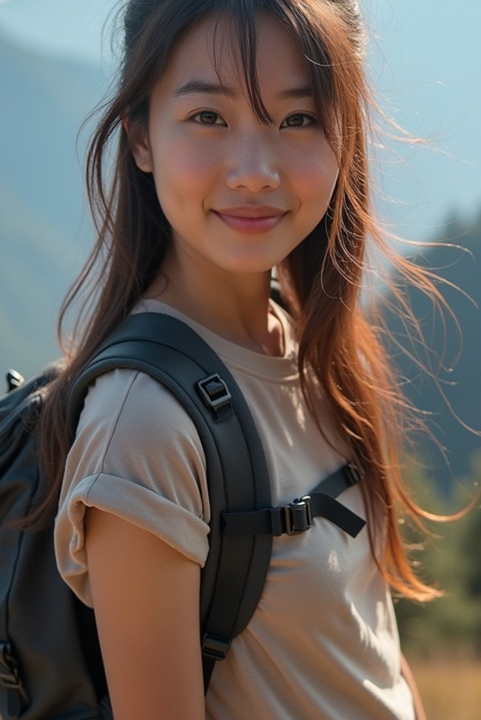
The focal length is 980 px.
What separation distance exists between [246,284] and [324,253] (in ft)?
0.59

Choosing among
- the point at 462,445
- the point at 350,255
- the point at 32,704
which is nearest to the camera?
the point at 32,704

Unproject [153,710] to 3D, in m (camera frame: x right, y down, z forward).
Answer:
(-0.09, 0.38, 1.06)

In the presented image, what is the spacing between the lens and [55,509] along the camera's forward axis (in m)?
1.24

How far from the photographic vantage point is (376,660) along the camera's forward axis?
52.6 inches

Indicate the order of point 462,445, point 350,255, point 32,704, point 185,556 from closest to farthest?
point 185,556 < point 32,704 < point 350,255 < point 462,445

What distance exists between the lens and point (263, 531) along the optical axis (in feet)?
3.67

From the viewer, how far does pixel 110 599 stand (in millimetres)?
1042

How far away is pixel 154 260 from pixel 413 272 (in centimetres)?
41

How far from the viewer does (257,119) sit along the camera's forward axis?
3.98 feet

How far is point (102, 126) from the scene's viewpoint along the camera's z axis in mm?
1300

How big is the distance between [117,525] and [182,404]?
0.15 meters

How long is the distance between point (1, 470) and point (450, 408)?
0.63 m

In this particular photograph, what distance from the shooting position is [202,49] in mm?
1218

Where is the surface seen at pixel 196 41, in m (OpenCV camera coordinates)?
(-0.06, -0.40, 1.23)

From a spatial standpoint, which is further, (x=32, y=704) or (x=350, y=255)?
(x=350, y=255)

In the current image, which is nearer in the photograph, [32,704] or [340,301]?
[32,704]

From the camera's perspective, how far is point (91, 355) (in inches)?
48.2

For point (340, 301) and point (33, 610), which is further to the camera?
point (340, 301)

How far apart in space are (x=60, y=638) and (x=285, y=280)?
71 centimetres

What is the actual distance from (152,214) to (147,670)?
25.8 inches

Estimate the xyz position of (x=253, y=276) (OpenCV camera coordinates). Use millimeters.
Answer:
(18, -122, 1425)

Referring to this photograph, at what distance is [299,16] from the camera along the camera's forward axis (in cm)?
121
